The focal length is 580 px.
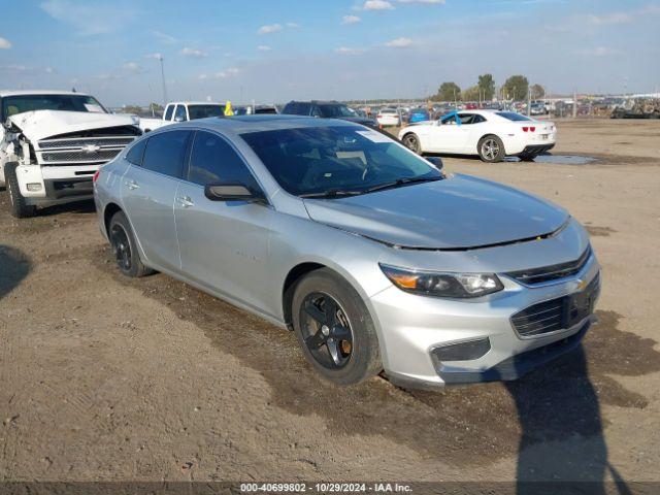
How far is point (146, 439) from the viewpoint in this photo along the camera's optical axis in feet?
10.4

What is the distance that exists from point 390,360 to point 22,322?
11.1 ft

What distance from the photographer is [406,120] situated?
39750 mm

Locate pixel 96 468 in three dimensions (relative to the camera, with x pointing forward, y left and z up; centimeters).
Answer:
(293, 118, -111)

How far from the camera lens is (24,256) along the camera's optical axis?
7031 millimetres

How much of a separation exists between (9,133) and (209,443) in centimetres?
824

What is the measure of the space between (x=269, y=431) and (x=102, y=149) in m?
6.87

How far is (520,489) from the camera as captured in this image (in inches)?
106

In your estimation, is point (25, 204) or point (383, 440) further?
point (25, 204)

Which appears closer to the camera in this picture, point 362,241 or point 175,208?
point 362,241

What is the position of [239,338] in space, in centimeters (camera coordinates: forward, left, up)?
(445, 69, -70)

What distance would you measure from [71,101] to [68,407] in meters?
9.10

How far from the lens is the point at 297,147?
4.40 metres

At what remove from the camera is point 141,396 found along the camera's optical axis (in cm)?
363

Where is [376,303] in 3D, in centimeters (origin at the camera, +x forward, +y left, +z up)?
(316, -25, -30)

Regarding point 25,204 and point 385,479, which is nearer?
point 385,479

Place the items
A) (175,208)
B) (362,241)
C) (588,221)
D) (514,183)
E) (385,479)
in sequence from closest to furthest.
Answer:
(385,479), (362,241), (175,208), (588,221), (514,183)

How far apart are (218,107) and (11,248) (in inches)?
469

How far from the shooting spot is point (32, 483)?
2.84 metres

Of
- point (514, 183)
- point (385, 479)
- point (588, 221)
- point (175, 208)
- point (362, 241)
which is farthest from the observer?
point (514, 183)

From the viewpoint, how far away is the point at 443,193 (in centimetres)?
407

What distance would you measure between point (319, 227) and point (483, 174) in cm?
1025

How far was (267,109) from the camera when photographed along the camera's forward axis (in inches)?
1052
